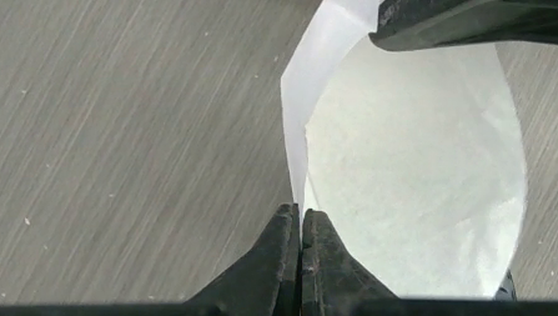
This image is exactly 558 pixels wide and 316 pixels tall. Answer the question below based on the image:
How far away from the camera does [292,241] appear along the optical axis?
11.3cm

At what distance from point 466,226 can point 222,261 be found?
29.0cm

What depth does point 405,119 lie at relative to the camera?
0.154 m

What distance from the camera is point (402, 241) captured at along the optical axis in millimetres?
164

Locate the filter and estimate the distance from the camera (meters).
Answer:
(416, 172), 0.160 meters

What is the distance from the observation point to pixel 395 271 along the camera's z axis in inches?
6.40

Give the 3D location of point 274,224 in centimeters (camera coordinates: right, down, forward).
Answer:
(-0.1, 1.5, 12.4)

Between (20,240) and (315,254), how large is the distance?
422 mm

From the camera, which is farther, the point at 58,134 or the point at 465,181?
the point at 58,134

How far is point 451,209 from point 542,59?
0.304m

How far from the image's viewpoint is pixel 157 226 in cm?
44.2

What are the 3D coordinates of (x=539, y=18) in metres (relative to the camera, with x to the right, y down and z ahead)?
(0.050, -0.027, 0.101)

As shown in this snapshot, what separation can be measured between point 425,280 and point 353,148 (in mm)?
47

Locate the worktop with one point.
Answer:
[93,98]

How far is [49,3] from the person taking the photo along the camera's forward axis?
19.11 inches

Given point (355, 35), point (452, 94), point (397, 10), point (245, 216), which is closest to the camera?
point (397, 10)

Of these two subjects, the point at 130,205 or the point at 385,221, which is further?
the point at 130,205

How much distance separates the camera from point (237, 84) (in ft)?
1.466

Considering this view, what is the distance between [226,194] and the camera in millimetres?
436
